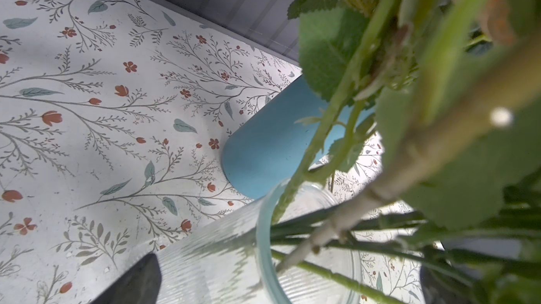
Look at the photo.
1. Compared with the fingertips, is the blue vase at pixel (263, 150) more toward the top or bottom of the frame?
Top
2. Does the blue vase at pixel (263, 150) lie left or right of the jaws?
Left
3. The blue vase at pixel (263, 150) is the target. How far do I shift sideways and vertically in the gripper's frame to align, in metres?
0.026 meters to the left, 0.080 meters down
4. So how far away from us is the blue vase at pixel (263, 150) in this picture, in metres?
0.303 meters
